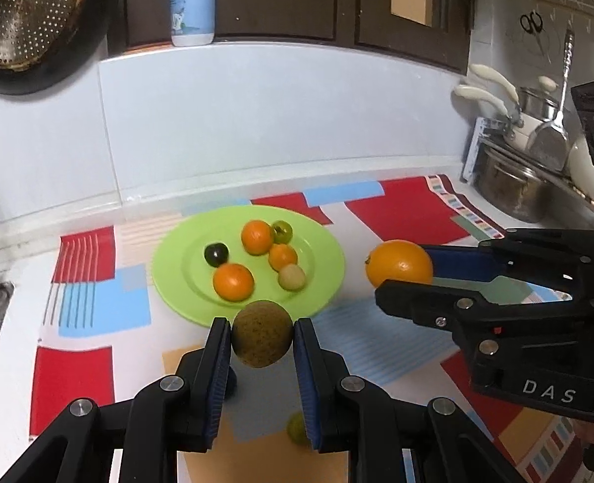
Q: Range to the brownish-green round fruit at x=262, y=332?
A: 4.4 inches
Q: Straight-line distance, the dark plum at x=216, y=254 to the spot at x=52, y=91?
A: 11.8 inches
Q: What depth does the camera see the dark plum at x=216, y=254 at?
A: 13.0 inches
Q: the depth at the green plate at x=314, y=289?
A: 12.3 inches
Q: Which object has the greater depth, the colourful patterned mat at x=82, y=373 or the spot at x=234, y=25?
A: The spot at x=234, y=25
